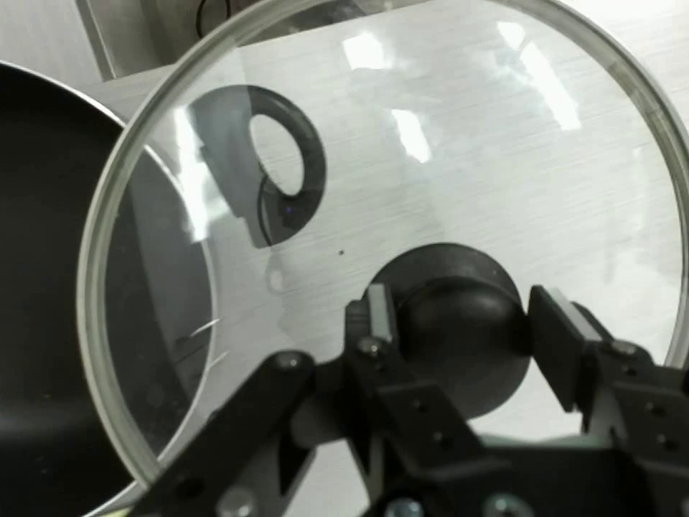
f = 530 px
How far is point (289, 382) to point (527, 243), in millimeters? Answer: Approx. 340 millimeters.
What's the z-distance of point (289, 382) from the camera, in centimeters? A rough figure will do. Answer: Approx. 11 centimeters.
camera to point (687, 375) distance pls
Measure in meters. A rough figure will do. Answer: Approx. 0.12 meters.
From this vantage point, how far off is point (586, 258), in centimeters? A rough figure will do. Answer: Approx. 42 centimeters.
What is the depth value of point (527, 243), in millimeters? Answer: Approx. 411 millimeters.
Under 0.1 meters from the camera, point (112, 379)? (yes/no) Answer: No.
